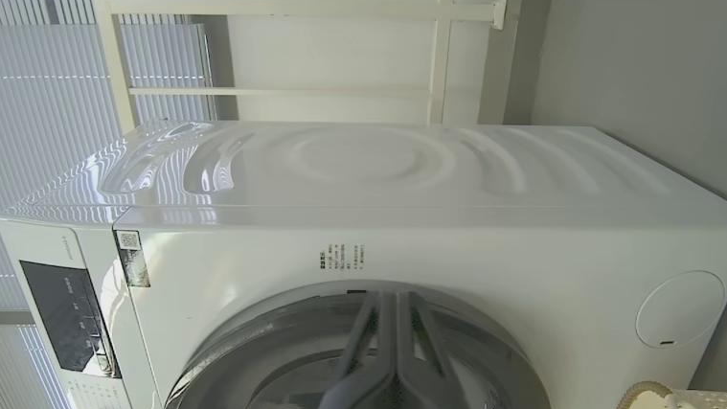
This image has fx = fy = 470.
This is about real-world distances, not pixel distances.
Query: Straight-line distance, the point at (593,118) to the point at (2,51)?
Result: 4.8ft.
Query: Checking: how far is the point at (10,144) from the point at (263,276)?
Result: 4.3ft.
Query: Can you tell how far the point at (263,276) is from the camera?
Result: 1.5ft.
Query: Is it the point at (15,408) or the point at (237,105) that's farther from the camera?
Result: The point at (15,408).
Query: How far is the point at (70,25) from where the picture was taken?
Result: 4.1ft.
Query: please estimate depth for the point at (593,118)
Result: 2.9ft.
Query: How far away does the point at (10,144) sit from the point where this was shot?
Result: 4.5ft.
